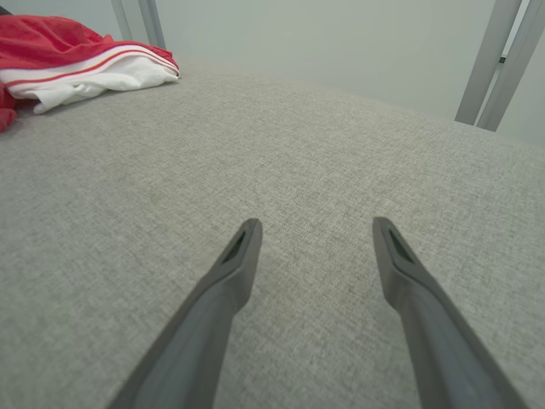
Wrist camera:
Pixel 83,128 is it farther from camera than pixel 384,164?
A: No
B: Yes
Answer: B
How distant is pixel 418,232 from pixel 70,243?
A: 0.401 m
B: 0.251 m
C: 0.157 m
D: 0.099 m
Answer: C
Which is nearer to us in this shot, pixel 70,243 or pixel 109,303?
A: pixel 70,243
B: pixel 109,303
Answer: B
